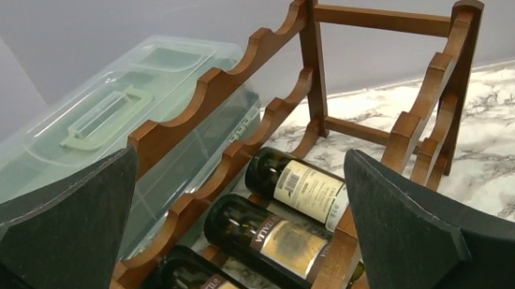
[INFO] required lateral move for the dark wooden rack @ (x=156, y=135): left
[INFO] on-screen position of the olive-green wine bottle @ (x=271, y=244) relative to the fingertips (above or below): below
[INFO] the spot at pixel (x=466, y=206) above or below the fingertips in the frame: below
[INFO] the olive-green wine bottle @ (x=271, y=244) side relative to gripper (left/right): right
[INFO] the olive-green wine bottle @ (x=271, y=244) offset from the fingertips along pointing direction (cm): 7.0
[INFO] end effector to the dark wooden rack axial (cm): 12.5
